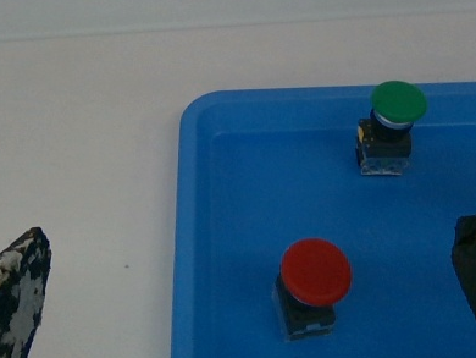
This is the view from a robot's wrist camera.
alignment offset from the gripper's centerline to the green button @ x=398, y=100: Right by 0.123 meters / down by 0.083 meters
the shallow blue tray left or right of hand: Right
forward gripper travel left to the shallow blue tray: 0.246 meters
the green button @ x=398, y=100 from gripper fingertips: 0.273 meters
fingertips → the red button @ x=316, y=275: 0.178 meters
